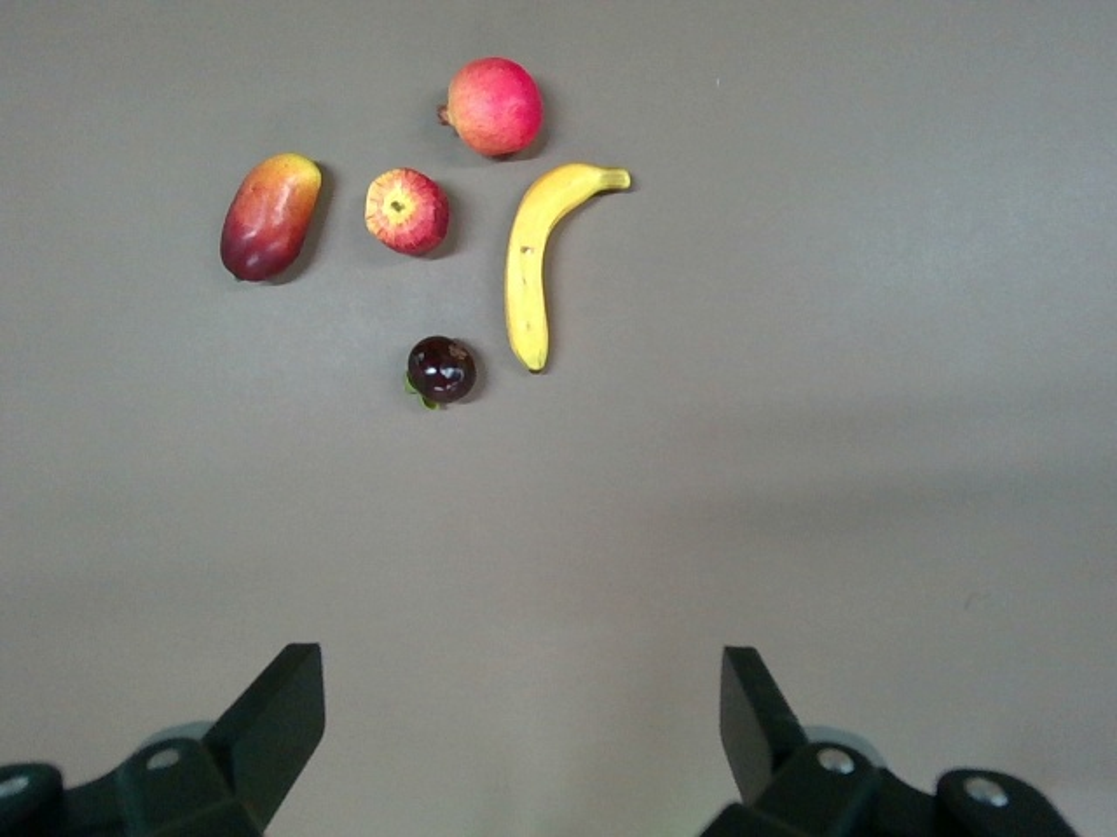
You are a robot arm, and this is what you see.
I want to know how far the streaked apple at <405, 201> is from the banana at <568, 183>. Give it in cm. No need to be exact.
around 14 cm
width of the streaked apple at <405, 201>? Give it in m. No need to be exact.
around 0.07 m
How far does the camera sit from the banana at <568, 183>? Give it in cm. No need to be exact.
around 58 cm
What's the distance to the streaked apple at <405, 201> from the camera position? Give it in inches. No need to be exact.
around 22 in
